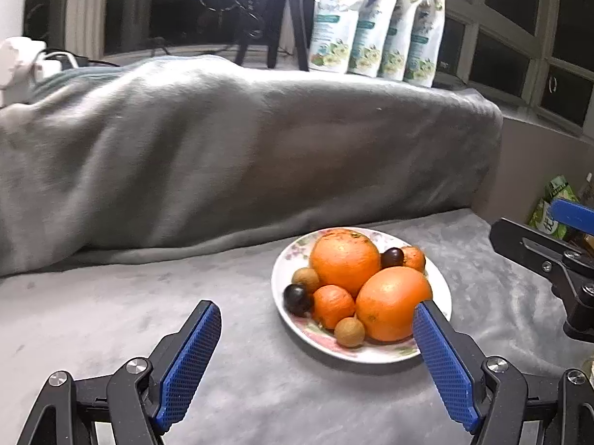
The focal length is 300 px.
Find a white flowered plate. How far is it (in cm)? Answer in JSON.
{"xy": [294, 257], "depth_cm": 31.5}
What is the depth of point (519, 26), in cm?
117.0
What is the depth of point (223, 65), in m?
0.270
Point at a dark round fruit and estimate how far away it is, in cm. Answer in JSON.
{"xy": [297, 299], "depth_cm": 24.8}
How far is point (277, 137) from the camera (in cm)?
30.4
